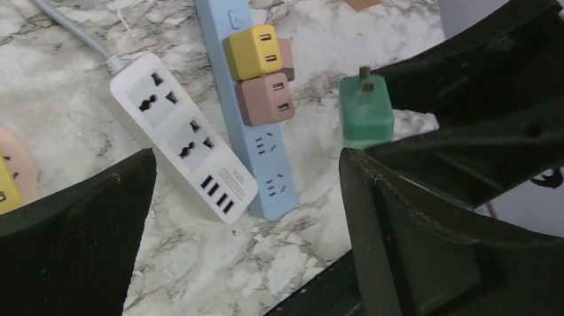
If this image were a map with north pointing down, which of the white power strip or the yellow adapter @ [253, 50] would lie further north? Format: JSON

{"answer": "the white power strip"}

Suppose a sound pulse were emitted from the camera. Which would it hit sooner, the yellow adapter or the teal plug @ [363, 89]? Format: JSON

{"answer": "the teal plug"}

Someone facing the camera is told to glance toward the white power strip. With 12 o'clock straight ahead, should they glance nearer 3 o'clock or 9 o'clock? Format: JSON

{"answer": "3 o'clock"}

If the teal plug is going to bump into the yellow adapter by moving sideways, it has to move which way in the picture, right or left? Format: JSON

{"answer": "left"}

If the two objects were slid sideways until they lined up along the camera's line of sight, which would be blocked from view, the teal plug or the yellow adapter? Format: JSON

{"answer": "the yellow adapter"}

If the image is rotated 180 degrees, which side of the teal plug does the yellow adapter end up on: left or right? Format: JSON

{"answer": "right"}

